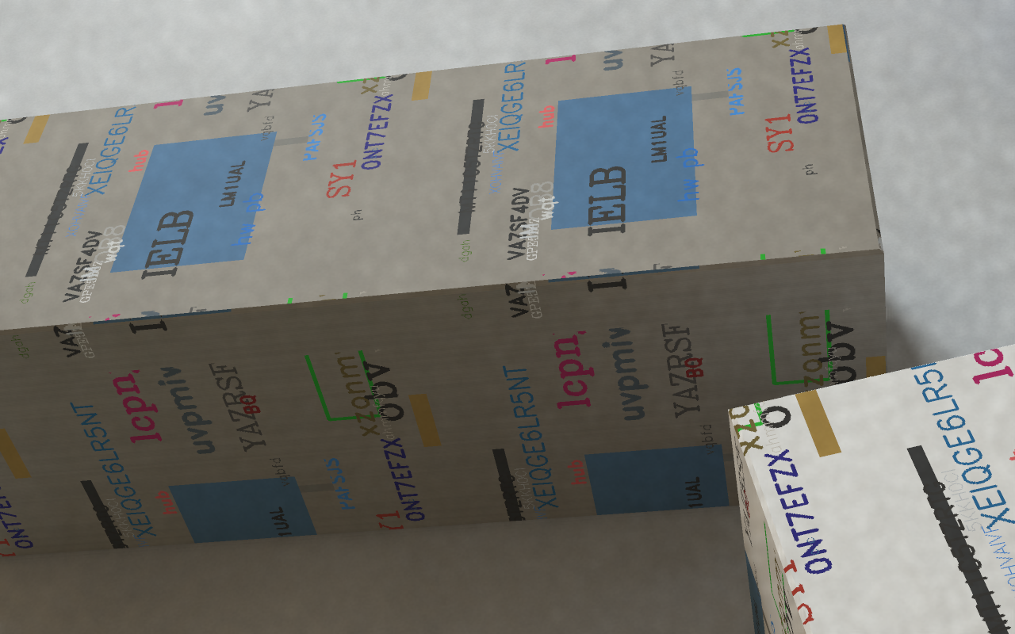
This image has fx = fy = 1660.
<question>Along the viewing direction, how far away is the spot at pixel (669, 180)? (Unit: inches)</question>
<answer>About 13 in</answer>
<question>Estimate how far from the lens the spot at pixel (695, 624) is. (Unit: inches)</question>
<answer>About 14 in</answer>
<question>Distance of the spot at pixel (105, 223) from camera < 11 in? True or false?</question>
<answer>False</answer>
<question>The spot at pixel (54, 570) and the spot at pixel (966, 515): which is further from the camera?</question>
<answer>The spot at pixel (54, 570)</answer>
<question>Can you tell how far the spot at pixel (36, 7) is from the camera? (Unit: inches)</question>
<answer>About 23 in</answer>
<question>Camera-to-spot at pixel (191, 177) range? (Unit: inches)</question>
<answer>About 15 in</answer>
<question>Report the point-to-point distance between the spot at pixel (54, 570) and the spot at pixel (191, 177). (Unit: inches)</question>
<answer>About 4 in</answer>
